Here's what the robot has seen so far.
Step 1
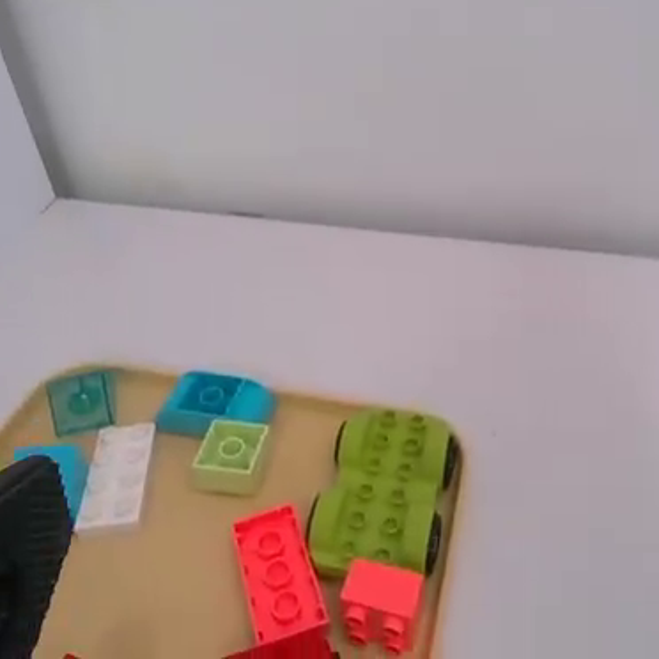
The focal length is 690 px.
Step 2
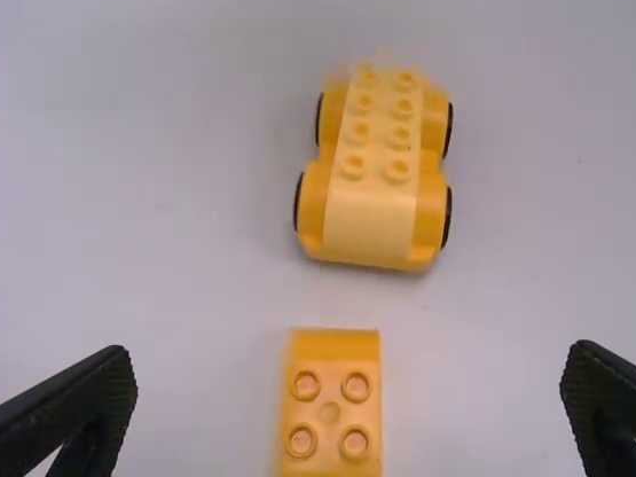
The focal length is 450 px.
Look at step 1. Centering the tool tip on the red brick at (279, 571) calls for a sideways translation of 5.6 centimeters to the left.
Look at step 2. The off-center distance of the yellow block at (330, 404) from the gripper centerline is 0.6 centimeters to the left.
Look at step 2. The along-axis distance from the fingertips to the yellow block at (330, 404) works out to 2.5 centimeters.
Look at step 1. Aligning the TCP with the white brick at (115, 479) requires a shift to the left.
